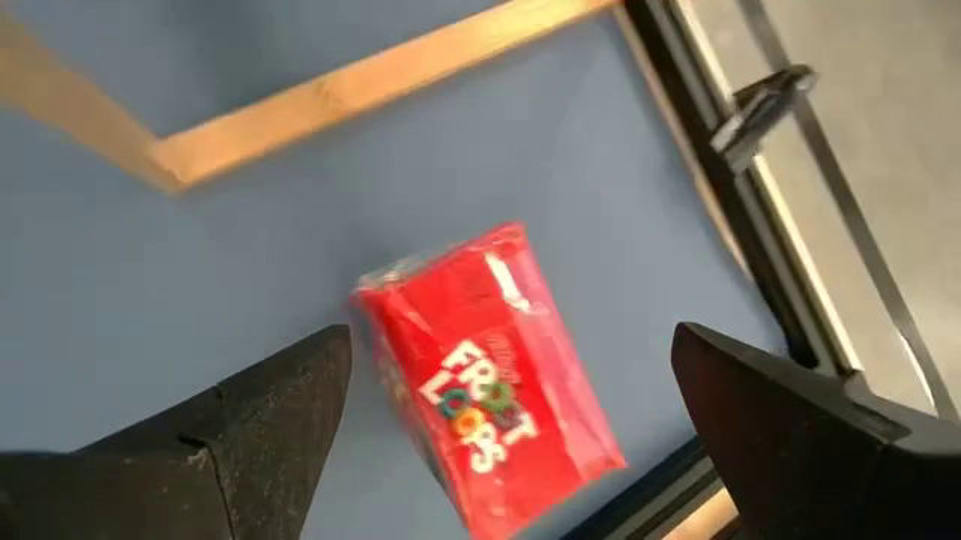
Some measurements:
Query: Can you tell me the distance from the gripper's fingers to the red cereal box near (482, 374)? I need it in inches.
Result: 0.9
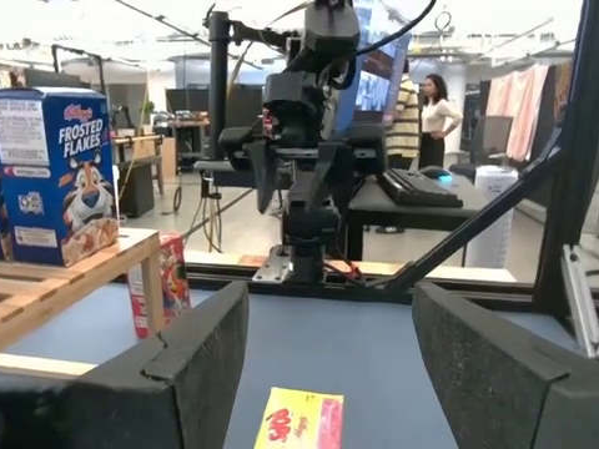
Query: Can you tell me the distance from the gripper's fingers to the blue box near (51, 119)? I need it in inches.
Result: 9.9
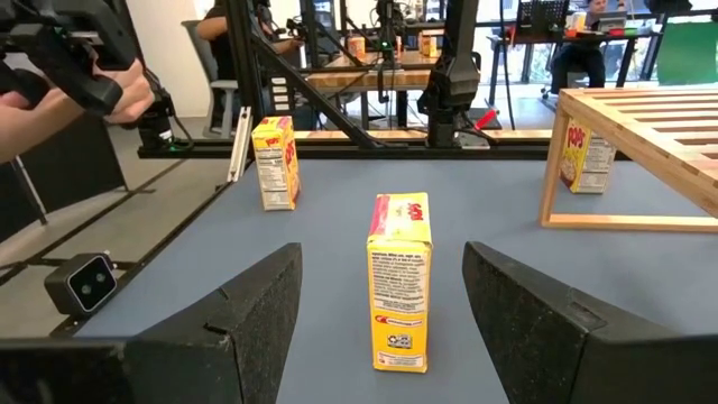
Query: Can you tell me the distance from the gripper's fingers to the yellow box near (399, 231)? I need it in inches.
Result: 5.3
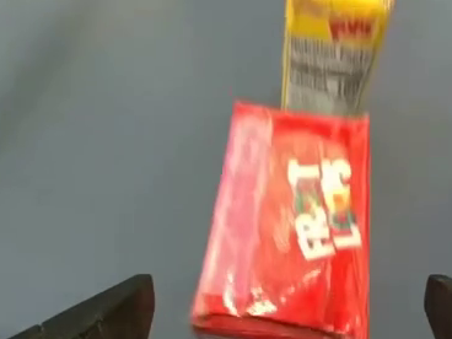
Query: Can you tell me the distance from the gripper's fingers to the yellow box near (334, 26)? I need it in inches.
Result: 4.4
